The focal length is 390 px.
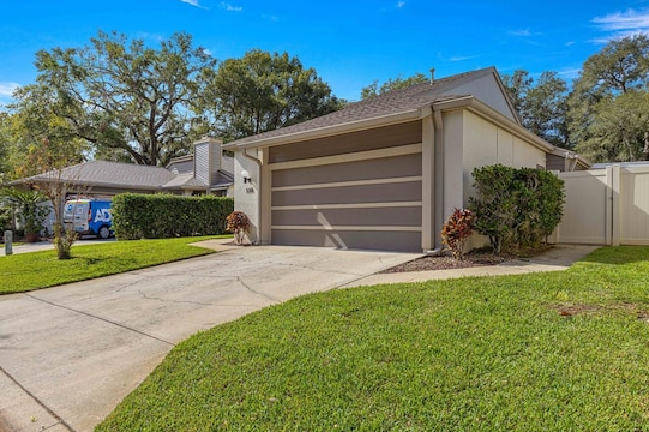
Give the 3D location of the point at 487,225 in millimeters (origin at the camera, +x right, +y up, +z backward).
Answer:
(2919, -163, -7020)

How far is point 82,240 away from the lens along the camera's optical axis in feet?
55.4

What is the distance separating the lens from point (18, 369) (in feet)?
12.1

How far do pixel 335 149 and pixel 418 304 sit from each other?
623 cm

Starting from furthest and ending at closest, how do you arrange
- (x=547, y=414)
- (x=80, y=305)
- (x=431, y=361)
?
(x=80, y=305) > (x=431, y=361) > (x=547, y=414)

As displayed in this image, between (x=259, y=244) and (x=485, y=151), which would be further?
(x=259, y=244)

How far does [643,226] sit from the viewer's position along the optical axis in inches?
353

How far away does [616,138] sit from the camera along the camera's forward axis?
82.4 ft

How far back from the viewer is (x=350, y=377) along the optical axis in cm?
269

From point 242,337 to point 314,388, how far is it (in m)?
1.22

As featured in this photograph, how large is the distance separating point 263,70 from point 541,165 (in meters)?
22.6

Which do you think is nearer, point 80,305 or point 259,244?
point 80,305

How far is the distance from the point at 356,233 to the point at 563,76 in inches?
1299

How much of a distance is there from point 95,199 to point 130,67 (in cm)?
1656

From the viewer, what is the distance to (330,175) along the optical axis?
9.77 meters

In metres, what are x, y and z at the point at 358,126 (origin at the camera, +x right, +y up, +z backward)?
(0.72, 1.91, -8.38)

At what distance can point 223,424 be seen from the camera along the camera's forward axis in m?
2.40

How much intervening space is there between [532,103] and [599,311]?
34.6 metres

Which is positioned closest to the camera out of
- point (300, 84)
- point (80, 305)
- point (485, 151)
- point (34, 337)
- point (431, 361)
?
point (431, 361)

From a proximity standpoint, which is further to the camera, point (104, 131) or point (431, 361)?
point (104, 131)

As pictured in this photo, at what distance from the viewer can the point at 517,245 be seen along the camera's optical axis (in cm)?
765

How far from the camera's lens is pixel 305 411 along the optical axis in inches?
94.4

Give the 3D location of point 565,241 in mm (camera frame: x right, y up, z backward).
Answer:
(5992, -644, -9774)
